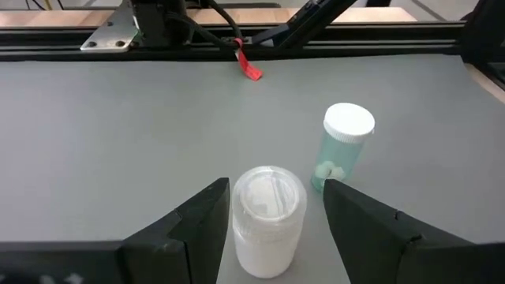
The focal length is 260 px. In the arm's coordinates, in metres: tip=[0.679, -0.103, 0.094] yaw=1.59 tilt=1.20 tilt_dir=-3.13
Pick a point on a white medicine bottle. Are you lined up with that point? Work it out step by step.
White medicine bottle: at (268, 225)
Going straight down, the gripper lands at: (278, 191)
Gap right in the image ≈ -0.004 m
Gap up in the image ≈ -0.015 m
Image right, in the arm's axes = (cos(yaw), sin(yaw)) = (cos(1.59), sin(1.59)) = (-0.019, 1.000)
Image up, in the arm's axes = (-sin(yaw), cos(yaw)) = (-1.000, -0.019)
Move = gap right * image right + gap up * image up = -0.004 * (-0.019, 1.000) + (-0.015) * (-1.000, -0.019) = (0.015, -0.004) m
Goal = tip + move = (0.679, -0.103) + (0.015, -0.004) = (0.694, -0.107) m
Distance to move = sqrt(0.015^2 + (-0.004)^2) = 0.016 m
Lined up (within 0.02 m)? 0.016 < 0.02, so yes
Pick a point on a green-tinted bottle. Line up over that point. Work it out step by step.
Green-tinted bottle: at (342, 148)
Going straight down, the gripper lands at: (278, 191)
Gap right in the image ≈ 0.039 m
Gap up in the image ≈ 0.033 m
Image right, in the arm's axes = (cos(yaw), sin(yaw)) = (cos(1.59), sin(1.59)) = (-0.019, 1.000)
Image up, in the arm's axes = (-sin(yaw), cos(yaw)) = (-1.000, -0.019)
Move = gap right * image right + gap up * image up = 0.039 * (-0.019, 1.000) + 0.033 * (-1.000, -0.019) = (-0.034, 0.038) m
Goal = tip + move = (0.679, -0.103) + (-0.034, 0.038) = (0.645, -0.065) m
Distance to move = sqrt((-0.034)^2 + 0.038^2) = 0.051 m
Lined up already (within 0.02 m)? 0.051 >= 0.02, so no
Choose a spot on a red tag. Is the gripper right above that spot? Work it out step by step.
Red tag: at (252, 71)
Going straight down, the gripper lands at: (278, 191)
Gap right in the image ≈ -0.013 m
Gap up in the image ≈ 0.176 m
Image right, in the arm's axes = (cos(yaw), sin(yaw)) = (cos(1.59), sin(1.59)) = (-0.019, 1.000)
Image up, in the arm's axes = (-sin(yaw), cos(yaw)) = (-1.000, -0.019)
Move = gap right * image right + gap up * image up = -0.013 * (-0.019, 1.000) + 0.176 * (-1.000, -0.019) = (-0.176, -0.016) m
Goal = tip + move = (0.679, -0.103) + (-0.176, -0.016) = (0.503, -0.119) m
Distance to move = sqrt((-0.176)^2 + (-0.016)^2) = 0.177 m
Lined up (within 0.02 m)? 0.177 >= 0.02, so no
